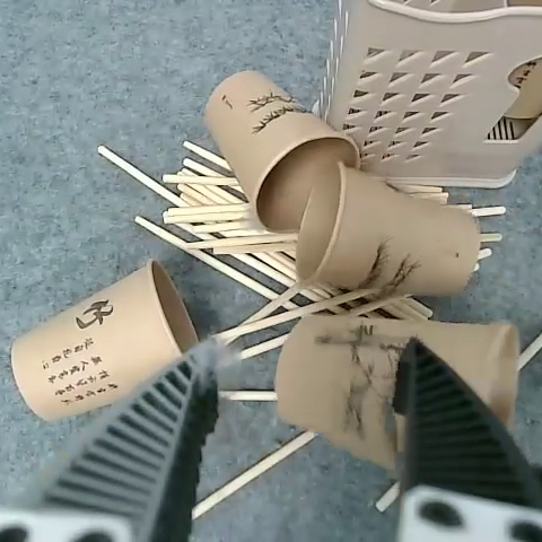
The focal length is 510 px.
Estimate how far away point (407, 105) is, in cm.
28.1
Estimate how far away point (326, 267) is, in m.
0.260
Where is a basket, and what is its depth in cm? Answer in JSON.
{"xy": [429, 102], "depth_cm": 27.7}
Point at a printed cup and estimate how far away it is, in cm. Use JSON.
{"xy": [103, 351], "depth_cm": 26.3}
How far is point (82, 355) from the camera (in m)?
0.265
